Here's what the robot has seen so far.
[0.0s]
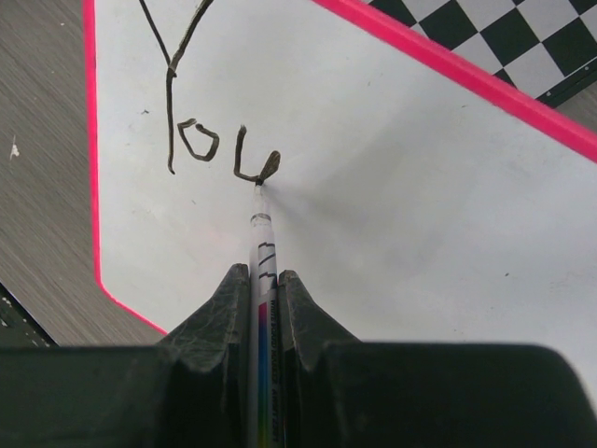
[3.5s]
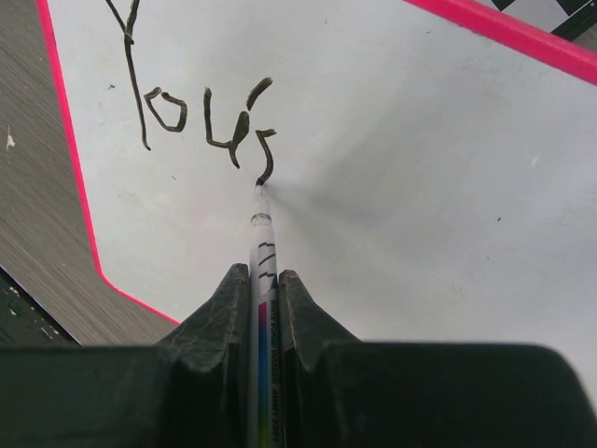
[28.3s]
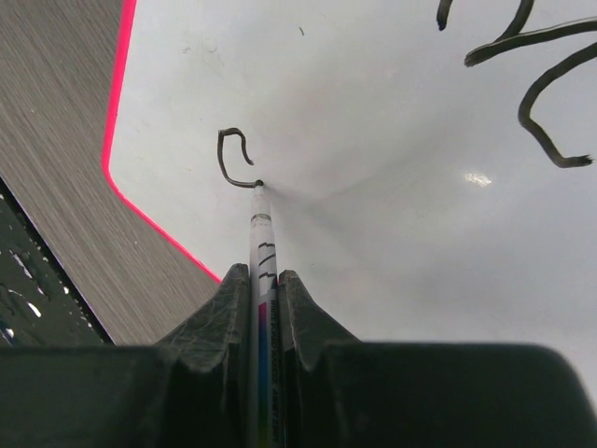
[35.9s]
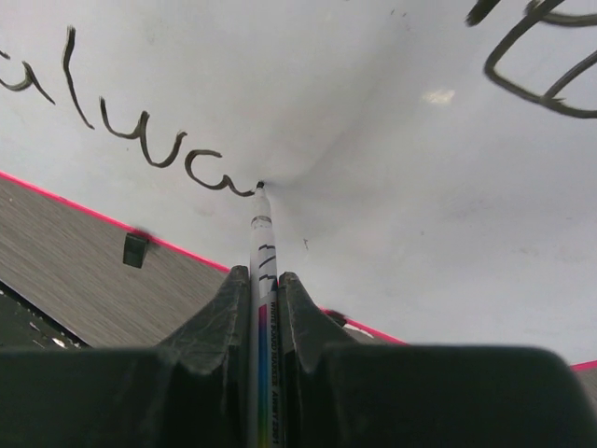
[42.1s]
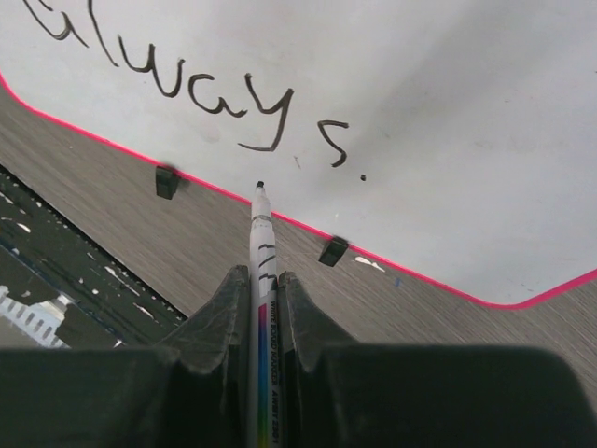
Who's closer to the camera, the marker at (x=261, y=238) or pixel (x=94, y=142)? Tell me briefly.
The marker at (x=261, y=238).

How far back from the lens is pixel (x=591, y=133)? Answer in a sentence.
The camera is 17.1 cm from pixel (x=591, y=133).

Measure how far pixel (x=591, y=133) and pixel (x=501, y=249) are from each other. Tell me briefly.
Somewhere around 9.4 cm.

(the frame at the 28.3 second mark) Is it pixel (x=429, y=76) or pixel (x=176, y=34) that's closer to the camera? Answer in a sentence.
Pixel (x=429, y=76) is the nearer one.

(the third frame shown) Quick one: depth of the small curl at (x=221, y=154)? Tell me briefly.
Somewhere near 19.0 cm.

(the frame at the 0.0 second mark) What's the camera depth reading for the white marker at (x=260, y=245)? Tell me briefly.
Roughly 14.5 cm.

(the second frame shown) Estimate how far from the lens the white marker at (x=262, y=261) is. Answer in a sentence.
The depth is 13.8 cm.

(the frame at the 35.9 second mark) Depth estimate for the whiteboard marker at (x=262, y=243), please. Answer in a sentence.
The camera is 14.9 cm from the whiteboard marker at (x=262, y=243).

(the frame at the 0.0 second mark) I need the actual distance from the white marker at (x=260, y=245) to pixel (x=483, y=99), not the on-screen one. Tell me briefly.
roughly 8.6 cm

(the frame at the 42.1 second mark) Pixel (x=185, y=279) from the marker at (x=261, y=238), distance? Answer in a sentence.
It's about 23.0 cm.

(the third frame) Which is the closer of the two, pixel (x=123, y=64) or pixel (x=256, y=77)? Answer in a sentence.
I'd say pixel (x=256, y=77).

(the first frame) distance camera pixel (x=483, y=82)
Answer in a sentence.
I'd estimate 12.5 cm.

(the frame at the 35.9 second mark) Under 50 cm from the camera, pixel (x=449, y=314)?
yep

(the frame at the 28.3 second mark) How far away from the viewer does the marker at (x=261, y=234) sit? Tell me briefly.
About 15.6 cm.

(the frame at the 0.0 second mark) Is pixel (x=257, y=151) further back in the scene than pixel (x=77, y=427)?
yep

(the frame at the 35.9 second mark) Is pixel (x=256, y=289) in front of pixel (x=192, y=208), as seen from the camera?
yep

